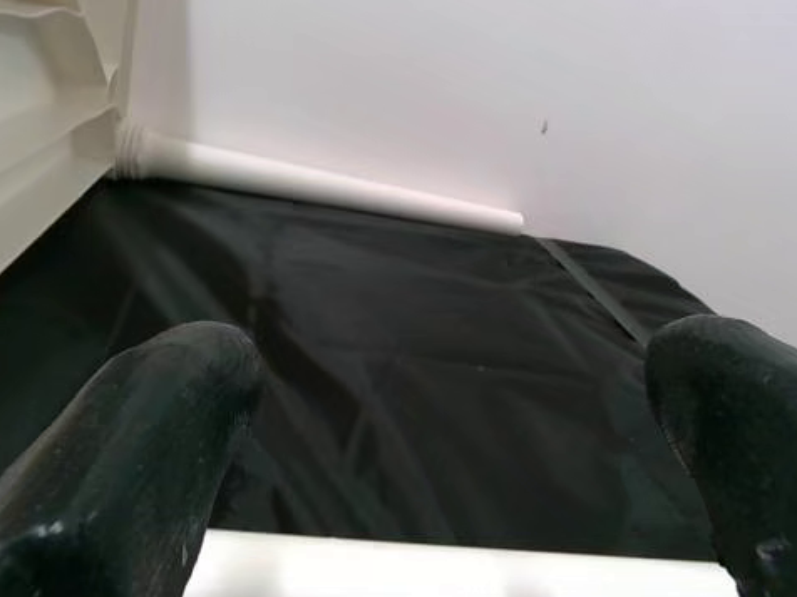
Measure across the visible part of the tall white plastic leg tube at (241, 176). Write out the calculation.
Physical size ≈ 30.4 cm
Edge pixels: (119, 148), (459, 227)
Size in pixels = √((459 − 119)² + (227 − 148)²) = 349 px
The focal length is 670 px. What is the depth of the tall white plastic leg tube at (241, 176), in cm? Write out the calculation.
Depth = focal length × physical size / size in pixels = 670 × 30.4 / 349 = 58.4 cm
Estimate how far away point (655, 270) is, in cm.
62.7
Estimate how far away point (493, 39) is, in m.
0.604
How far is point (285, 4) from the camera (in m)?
0.578
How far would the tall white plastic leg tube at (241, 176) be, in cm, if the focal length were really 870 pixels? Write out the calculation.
Depth = focal length × physical size / size in pixels = 870 × 30.4 / 349 = 75.8 cm
